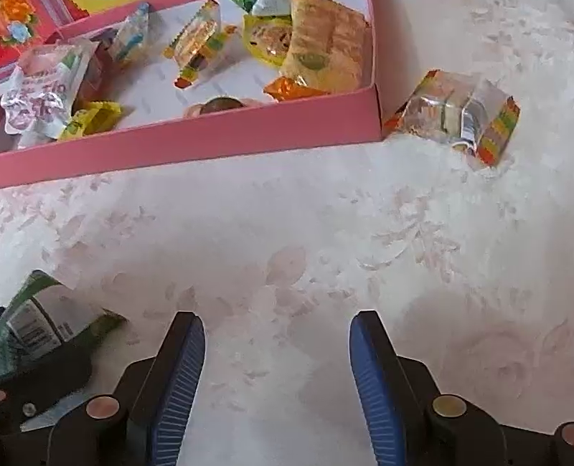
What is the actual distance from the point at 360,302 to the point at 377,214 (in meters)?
0.040

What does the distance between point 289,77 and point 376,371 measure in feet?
0.481

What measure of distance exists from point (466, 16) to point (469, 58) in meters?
0.050

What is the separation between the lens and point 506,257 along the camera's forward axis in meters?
0.153

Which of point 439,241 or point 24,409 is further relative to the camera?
point 439,241

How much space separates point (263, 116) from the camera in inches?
7.55

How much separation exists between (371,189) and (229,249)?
0.216 ft

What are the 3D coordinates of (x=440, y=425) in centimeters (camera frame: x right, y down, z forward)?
(2.8, 3.6, 7.3)

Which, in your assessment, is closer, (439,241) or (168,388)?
(168,388)

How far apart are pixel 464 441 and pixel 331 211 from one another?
12.8 centimetres

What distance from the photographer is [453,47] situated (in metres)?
0.231

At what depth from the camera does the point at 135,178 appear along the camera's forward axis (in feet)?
0.756

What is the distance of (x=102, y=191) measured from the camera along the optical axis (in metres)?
0.232

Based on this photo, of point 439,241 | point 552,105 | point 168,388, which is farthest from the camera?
point 552,105

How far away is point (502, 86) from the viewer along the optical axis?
20.3 centimetres

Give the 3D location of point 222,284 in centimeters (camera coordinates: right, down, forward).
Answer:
(-2.6, 2.1, 17.8)

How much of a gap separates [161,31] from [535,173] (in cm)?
30.1

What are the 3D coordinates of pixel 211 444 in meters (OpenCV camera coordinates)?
(-0.026, 0.075, 0.142)

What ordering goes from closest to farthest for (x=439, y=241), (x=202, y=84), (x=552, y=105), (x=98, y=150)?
(x=439, y=241)
(x=552, y=105)
(x=98, y=150)
(x=202, y=84)

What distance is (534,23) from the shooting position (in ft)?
0.744

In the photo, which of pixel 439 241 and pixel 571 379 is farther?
pixel 439 241

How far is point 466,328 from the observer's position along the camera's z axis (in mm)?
144

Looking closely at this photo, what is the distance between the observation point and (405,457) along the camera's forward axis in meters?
0.070
